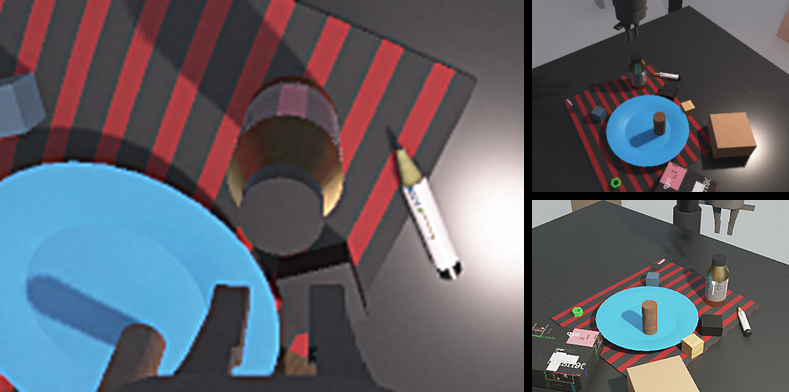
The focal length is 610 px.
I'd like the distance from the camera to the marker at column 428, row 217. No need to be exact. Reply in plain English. Looking through the camera, the marker at column 428, row 217 is about 0.31 metres away.
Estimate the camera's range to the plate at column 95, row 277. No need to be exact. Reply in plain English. The plate at column 95, row 277 lies at roughly 0.36 metres from the camera.
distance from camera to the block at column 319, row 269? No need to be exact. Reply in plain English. The estimated depth of the block at column 319, row 269 from the camera is 0.32 metres.
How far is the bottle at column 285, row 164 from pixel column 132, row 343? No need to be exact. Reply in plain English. Measured in 3D, the distance from the bottle at column 285, row 164 to pixel column 132, row 343 is 0.19 metres.
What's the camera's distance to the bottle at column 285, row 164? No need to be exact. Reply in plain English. The depth of the bottle at column 285, row 164 is 0.22 metres.
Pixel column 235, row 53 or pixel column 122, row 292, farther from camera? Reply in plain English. Comparing how far pixel column 235, row 53 and pixel column 122, row 292 are from the camera, the farther is pixel column 122, row 292.
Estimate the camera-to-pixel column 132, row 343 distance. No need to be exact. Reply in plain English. From the viewpoint of this photo, pixel column 132, row 343 is 0.35 metres away.
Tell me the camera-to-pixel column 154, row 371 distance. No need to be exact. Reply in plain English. In camera coordinates, pixel column 154, row 371 has a depth of 0.35 metres.
